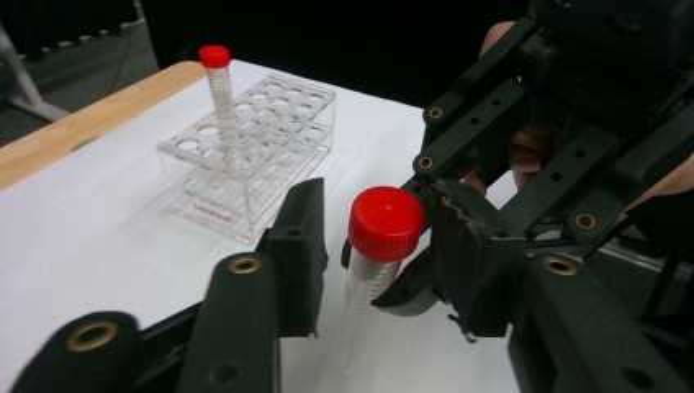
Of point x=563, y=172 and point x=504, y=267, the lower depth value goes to point x=504, y=267.
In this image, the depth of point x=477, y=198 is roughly 8 cm.
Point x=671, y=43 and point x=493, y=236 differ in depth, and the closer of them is point x=493, y=236.
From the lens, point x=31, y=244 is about 28 cm away.
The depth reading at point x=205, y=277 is 27 cm.
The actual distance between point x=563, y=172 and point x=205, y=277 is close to 25 cm.
